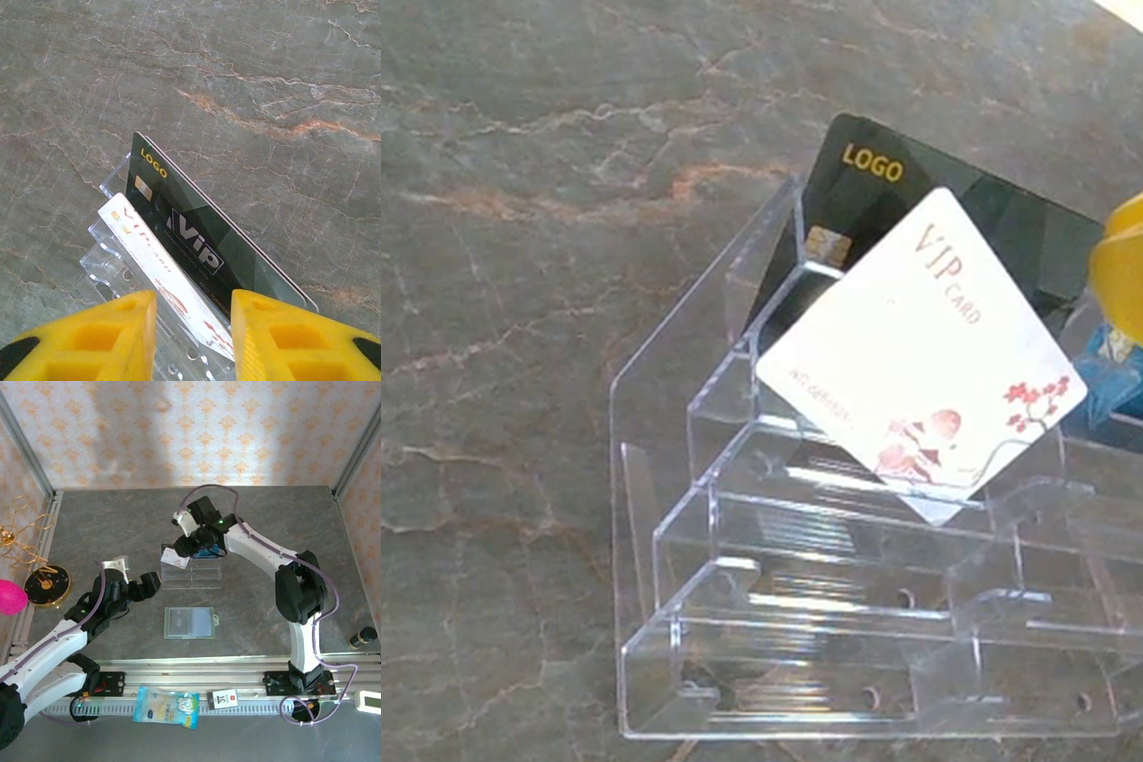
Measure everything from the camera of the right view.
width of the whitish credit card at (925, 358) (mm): 54
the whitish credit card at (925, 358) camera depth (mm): 205
